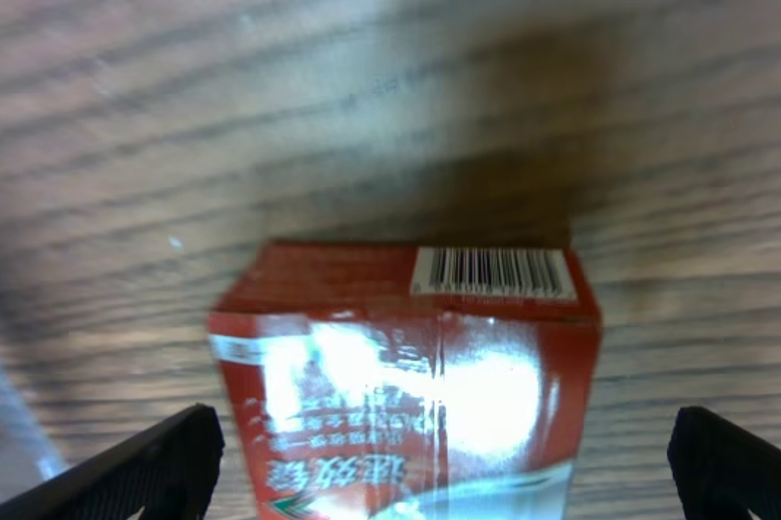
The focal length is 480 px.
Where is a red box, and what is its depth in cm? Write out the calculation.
Location: (405, 352)
Edge pixels: (226, 382), (589, 389)
Span in pixels = √((589 − 226)² + (389 − 382)²) = 363 px
True span ≈ 6.6 cm
Depth = focal length × true span / span in pixels = 480 × 6.6 / 363 = 8.7 cm
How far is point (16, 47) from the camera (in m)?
0.096
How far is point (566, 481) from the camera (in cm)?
9.5
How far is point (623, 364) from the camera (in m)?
0.120
